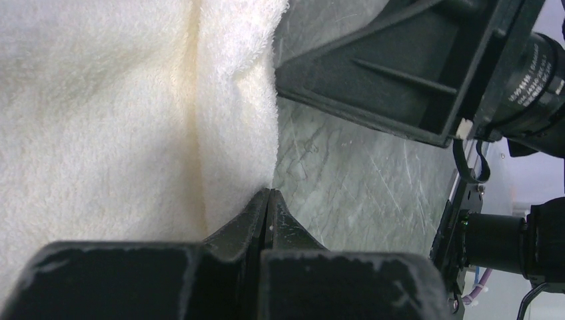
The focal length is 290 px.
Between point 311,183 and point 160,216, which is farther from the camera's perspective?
point 311,183

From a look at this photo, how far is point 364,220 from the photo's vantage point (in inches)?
8.93

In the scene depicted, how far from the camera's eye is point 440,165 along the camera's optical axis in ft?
1.117

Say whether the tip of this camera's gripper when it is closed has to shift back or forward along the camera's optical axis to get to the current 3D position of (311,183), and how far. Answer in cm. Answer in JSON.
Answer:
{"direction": "forward", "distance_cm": 3.9}

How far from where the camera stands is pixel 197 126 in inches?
4.91

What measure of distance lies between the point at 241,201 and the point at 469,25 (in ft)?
0.422

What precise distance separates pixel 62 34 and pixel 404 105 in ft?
0.445

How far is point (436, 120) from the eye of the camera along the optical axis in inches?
5.17

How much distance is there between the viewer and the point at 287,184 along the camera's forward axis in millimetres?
175

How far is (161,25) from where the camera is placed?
11.1cm

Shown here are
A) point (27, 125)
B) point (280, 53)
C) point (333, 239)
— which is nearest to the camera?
point (27, 125)

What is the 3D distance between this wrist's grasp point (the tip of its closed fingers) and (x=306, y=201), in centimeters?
4.2

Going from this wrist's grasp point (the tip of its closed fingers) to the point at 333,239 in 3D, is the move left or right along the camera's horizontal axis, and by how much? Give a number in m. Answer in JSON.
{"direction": "right", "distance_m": 0.042}

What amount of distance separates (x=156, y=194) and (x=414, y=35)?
132mm

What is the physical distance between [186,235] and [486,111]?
5.81 inches

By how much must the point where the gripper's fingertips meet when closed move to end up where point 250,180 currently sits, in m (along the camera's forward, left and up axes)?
(-0.018, 0.008, 0.009)

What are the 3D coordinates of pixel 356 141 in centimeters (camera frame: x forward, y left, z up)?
(22.6, -5.8, 1.6)

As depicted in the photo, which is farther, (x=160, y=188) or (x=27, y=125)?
(x=160, y=188)

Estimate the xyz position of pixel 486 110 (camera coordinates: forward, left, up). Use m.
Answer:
(0.134, -0.096, 0.024)

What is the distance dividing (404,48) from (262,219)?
3.93 inches

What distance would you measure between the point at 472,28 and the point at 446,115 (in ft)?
0.130

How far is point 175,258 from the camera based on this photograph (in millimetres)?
33

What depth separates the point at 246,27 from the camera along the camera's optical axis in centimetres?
11.8

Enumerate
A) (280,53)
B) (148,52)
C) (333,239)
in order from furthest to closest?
1. (333,239)
2. (280,53)
3. (148,52)

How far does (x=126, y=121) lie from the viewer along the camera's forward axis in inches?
4.20

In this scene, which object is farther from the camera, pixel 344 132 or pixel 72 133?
pixel 344 132

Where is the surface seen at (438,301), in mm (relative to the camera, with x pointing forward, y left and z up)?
(31, -17, -15)
